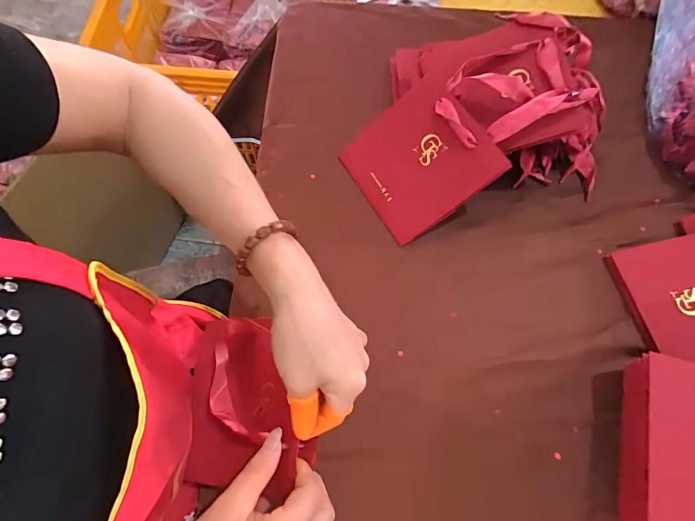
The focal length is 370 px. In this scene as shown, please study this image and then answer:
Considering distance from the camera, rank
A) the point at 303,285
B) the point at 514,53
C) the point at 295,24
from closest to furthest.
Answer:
the point at 303,285, the point at 514,53, the point at 295,24

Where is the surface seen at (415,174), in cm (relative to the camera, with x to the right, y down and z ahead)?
(7.6, -9.6, 41.3)

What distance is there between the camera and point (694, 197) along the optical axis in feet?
1.499

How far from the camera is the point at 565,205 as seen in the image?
1.467 feet

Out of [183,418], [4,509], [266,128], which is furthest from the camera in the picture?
[266,128]

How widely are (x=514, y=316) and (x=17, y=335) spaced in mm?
393

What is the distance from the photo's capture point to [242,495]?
0.242 m

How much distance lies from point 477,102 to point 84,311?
40.4 centimetres

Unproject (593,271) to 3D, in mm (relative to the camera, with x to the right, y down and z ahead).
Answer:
(276, 13, 418)

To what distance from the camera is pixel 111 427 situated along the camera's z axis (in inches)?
7.37

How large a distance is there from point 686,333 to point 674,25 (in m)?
0.414

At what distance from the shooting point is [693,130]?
0.438 metres

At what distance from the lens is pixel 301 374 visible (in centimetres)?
23.8

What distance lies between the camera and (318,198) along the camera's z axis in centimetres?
44.1

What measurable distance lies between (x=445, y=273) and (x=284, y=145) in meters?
0.250

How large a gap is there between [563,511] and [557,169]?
37.2 cm

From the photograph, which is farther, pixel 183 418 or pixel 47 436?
pixel 183 418

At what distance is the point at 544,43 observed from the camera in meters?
0.390

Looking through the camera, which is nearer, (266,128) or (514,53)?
(514,53)

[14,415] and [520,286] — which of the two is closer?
[14,415]

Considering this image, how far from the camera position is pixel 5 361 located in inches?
5.95

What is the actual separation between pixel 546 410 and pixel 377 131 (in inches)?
13.49

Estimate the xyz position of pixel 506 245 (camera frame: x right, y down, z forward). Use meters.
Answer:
(0.179, -0.017, 0.421)
